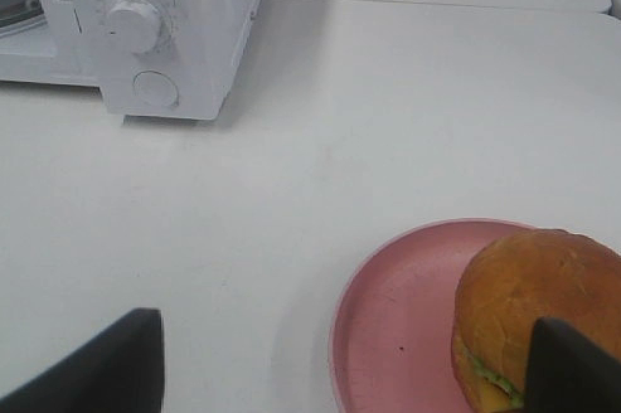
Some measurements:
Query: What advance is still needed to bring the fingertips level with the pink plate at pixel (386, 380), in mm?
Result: about 209 millimetres
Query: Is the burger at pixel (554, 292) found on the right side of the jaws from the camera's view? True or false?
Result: true
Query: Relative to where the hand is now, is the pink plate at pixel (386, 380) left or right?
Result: right
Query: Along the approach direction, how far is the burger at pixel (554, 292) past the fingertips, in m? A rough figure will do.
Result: about 0.17 metres
